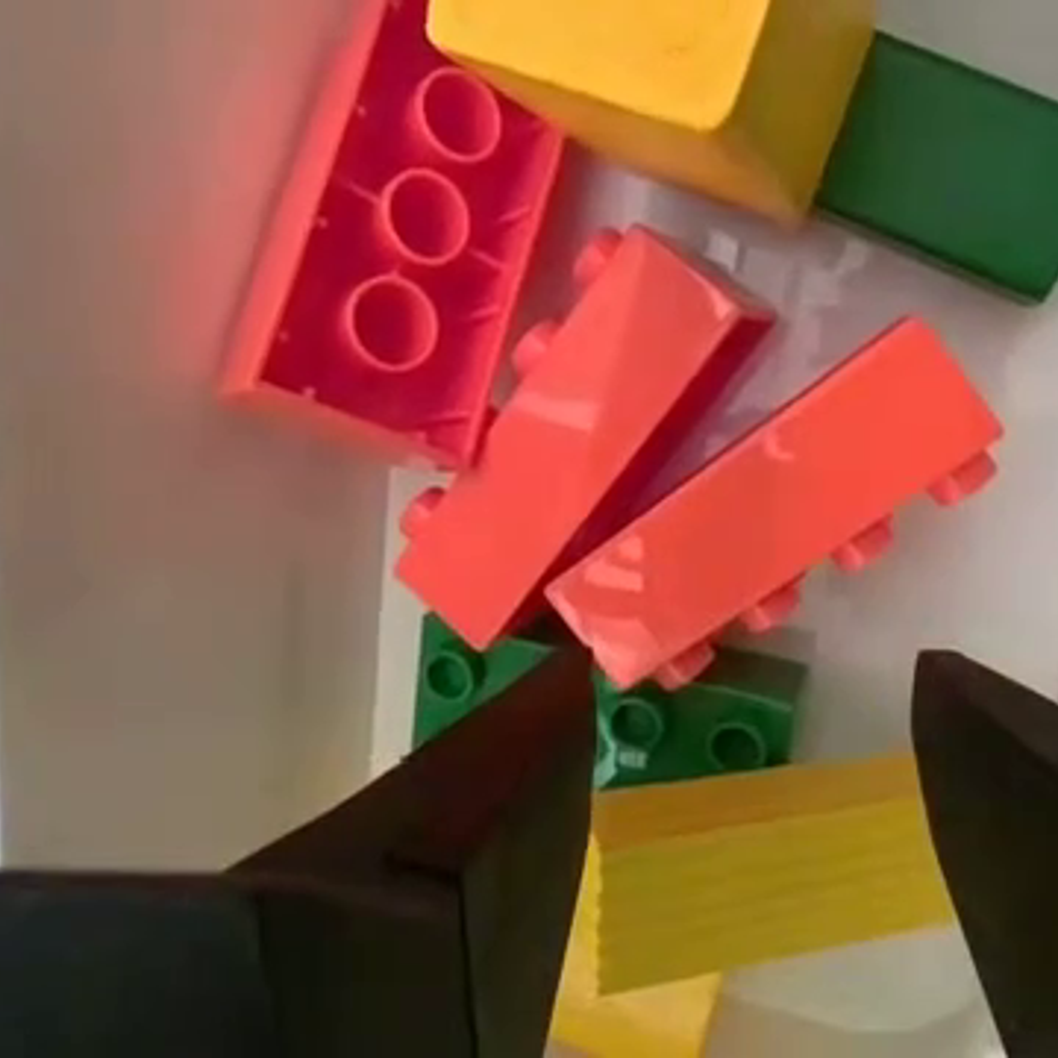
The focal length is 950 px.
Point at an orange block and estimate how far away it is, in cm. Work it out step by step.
Position in the image: (886, 436)
Edges: (729, 448), (813, 565)
Apparent size = √((813 − 729)² + (565 − 448)²) = 144 px
Real size ≈ 1.9 cm
Depth = focal length × real size ÷ apparent size = 950 × 1.9 ÷ 144 = 12.5 cm
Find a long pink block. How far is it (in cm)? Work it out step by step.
Position in the image: (415, 192)
Edges: (286, 192), (525, 264)
Apparent size = √((525 − 286)² + (264 − 192)²) = 250 px
Real size ≈ 3.4 cm
Depth = focal length × real size ÷ apparent size = 950 × 3.4 ÷ 250 = 12.9 cm
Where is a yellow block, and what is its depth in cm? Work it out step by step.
Position in the image: (762, 865)
Edges: (730, 776), (768, 960)
Apparent size = √((768 − 730)² + (960 − 776)²) = 188 px
Real size ≈ 2.7 cm
Depth = focal length × real size ÷ apparent size = 950 × 2.7 ÷ 188 = 13.6 cm
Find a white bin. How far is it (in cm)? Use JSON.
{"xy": [116, 630], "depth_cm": 12.5}
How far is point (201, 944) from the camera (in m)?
0.04
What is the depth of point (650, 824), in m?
0.13
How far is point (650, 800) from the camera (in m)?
0.13
